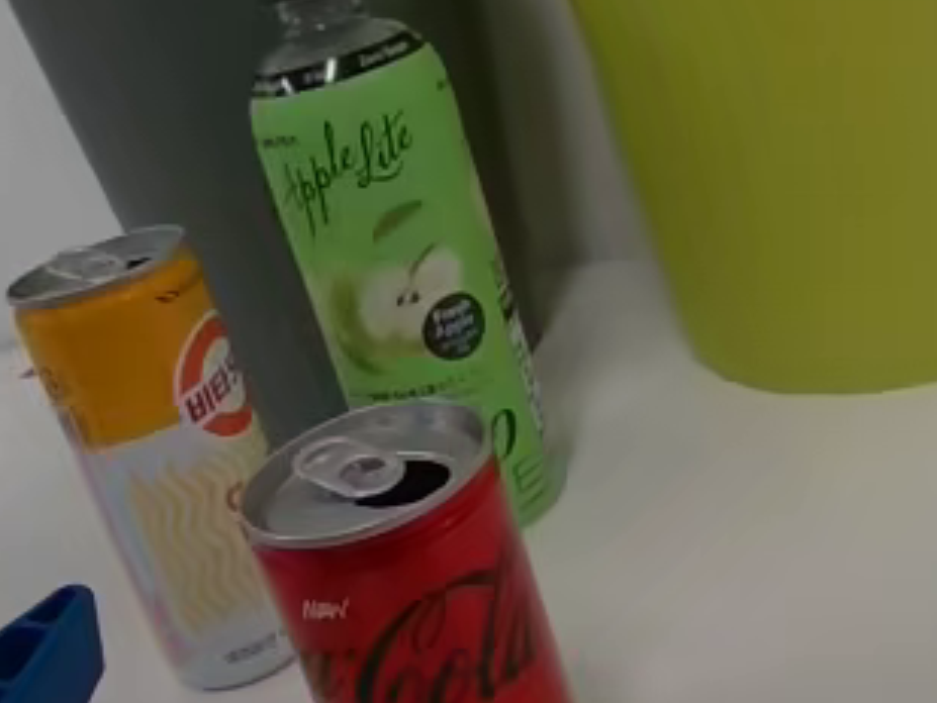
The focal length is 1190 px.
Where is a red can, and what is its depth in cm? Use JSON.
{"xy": [429, 668], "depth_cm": 22.7}
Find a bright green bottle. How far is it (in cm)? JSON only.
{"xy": [395, 228], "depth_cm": 35.7}
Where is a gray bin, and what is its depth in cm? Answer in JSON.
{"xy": [134, 49], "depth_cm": 42.1}
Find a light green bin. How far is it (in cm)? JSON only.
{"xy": [835, 31], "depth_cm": 36.9}
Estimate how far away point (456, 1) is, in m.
0.469
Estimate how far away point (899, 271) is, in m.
0.403
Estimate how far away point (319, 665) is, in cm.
23.1
